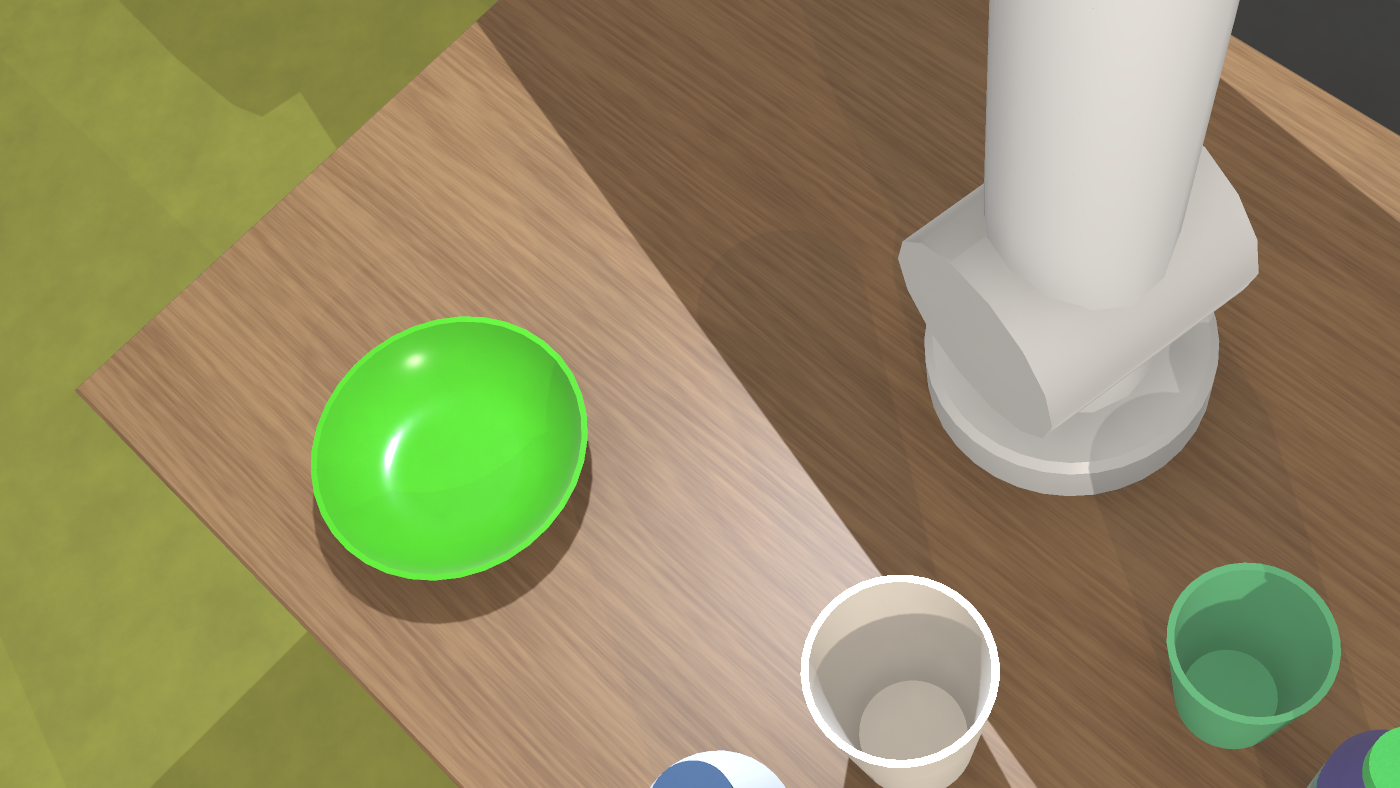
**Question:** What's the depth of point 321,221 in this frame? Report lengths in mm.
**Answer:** 935

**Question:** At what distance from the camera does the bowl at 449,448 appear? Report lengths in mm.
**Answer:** 860

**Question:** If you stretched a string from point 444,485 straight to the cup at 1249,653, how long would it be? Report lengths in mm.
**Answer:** 388

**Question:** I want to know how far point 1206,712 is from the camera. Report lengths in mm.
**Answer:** 677

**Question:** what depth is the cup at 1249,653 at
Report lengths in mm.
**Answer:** 751

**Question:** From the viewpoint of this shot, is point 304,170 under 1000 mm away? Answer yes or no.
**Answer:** no

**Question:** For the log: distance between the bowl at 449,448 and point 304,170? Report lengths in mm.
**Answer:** 1058

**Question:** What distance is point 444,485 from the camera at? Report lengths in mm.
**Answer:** 852

